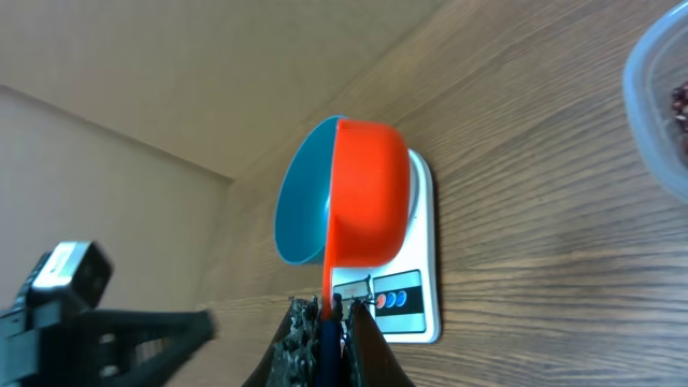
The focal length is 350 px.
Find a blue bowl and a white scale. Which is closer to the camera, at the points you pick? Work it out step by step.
Blue bowl: at (302, 211), depth ≈ 44.5 cm
White scale: at (404, 311), depth ≈ 32.4 cm
Compare the depths: 32.4 < 44.5
Closer: white scale
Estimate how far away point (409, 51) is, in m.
0.51
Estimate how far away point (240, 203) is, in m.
0.94
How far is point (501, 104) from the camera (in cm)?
33.6
